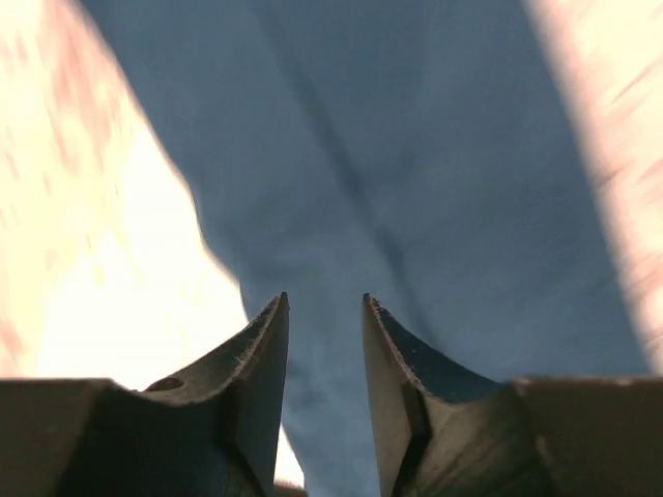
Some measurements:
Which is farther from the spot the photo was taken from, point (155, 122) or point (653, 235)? point (155, 122)
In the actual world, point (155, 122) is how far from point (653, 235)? 30.3 centimetres
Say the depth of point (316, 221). 25.5 centimetres
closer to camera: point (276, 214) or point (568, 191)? point (568, 191)
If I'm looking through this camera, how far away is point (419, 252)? 24.3 centimetres
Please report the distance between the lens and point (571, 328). 23.2 centimetres
